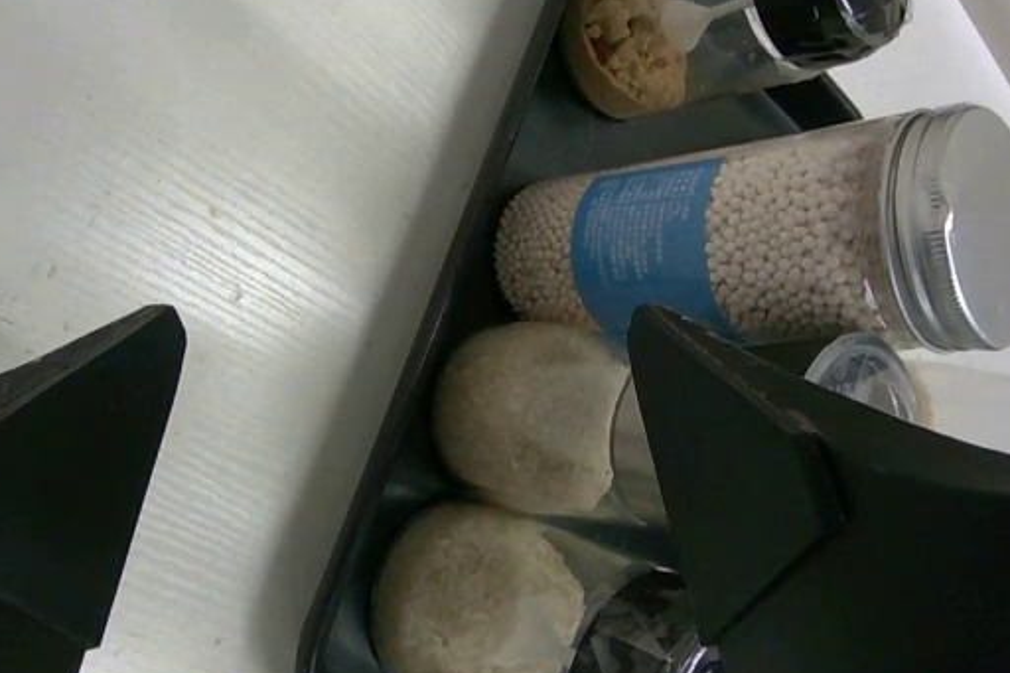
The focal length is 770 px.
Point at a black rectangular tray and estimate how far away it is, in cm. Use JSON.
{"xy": [549, 137], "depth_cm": 30.3}
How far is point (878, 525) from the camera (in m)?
0.064
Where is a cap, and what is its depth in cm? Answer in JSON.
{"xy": [957, 241], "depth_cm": 16.4}
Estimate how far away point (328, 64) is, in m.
0.249
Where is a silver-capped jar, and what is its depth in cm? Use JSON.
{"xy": [882, 225], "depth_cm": 17.2}
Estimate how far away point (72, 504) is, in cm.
10.9
